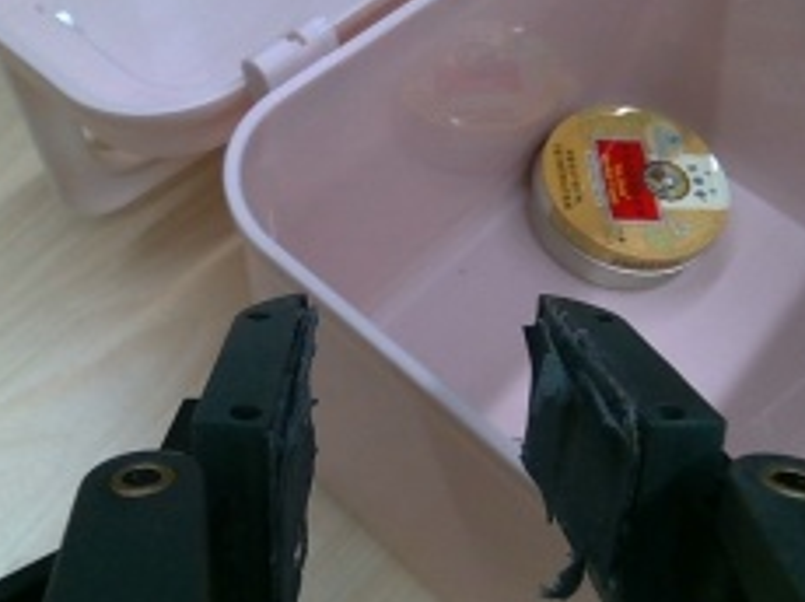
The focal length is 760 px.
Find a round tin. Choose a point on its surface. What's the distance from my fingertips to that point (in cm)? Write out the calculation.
Where the fingertips would meet: at (424, 372), depth ~ 11.4 cm
Round tin: at (631, 197), depth ~ 27.2 cm
Ahead = object depth - fingertip depth = 27.2 - 11.4 = 15.8 cm
Right of the fingertips ~ 8.8 cm
Down from the fingertips ~ -5.2 cm
Straight-line distance = sqrt(ahead**2 + right**2 + down**2) = sqrt(15.8**2 + 8.8**2 + (-5.2)**2) = 18.8 cm
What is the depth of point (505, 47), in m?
0.210
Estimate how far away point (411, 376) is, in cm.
12.4
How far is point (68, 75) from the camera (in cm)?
16.7
